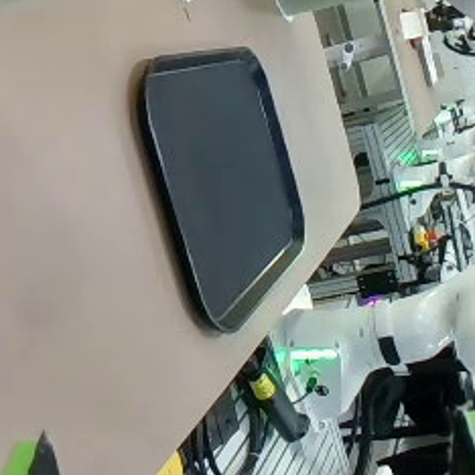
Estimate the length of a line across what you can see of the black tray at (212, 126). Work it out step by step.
Physical size ≈ 26.0 cm
Opposite edges: (190, 55), (259, 299)
Apparent size = sqrt((259 - 190)^2 + (299 - 55)^2) = 254 px
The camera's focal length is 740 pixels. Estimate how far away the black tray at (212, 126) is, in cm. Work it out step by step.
Distance from the camera = focal length * physical size / apparent size = 740 * 26.0 / 254 = 75.7 cm
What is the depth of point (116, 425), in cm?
49.0
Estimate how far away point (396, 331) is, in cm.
115.9
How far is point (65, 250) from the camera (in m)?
0.48
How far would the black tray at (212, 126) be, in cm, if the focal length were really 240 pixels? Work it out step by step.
Distance from the camera = focal length * physical size / apparent size = 240 * 26.0 / 254 = 24.6 cm
